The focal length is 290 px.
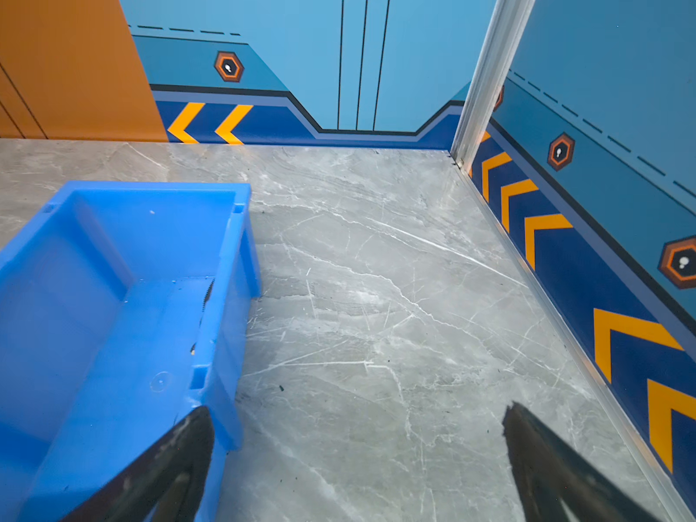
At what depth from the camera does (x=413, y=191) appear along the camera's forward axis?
1.576 ft

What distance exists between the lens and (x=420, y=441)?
0.799 ft

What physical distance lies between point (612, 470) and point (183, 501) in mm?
321

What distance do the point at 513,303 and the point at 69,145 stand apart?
71.6 cm

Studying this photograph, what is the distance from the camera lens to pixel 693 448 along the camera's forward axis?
0.257 metres

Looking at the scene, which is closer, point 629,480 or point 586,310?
point 629,480

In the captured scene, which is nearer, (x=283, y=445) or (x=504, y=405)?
(x=283, y=445)

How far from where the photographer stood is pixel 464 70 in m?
0.519

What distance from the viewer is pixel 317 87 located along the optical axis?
0.520 meters

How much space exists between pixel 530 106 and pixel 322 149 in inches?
13.82

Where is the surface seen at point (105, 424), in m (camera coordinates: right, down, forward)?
(-0.188, 0.119, 0.238)

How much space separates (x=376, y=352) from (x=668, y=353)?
0.283 metres

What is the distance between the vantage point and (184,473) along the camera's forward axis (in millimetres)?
84

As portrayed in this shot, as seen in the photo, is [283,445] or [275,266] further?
[275,266]

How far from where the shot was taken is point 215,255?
0.314 meters

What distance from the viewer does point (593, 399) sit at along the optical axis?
27.3cm

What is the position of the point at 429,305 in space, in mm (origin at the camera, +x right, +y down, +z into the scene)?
(95, 47, 334)
